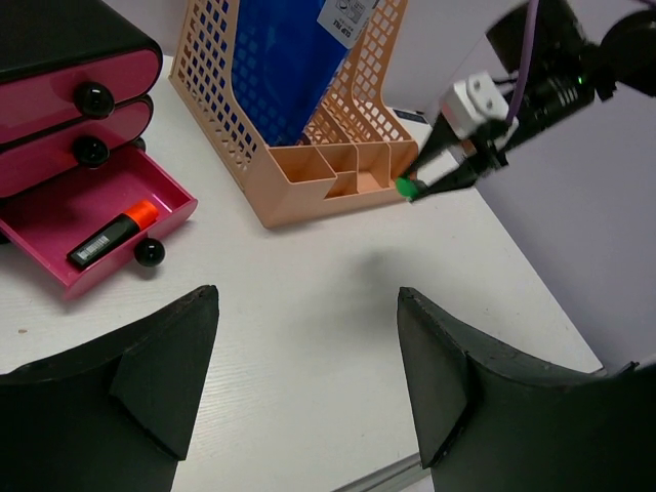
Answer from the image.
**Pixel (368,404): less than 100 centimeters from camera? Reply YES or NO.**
YES

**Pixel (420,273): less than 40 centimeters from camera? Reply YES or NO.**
NO

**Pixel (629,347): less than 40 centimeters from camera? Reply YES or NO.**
NO

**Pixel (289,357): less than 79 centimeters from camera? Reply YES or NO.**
YES

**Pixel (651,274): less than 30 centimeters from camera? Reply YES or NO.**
NO

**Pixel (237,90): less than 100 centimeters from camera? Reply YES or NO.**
YES

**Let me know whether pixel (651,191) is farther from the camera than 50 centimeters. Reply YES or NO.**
YES

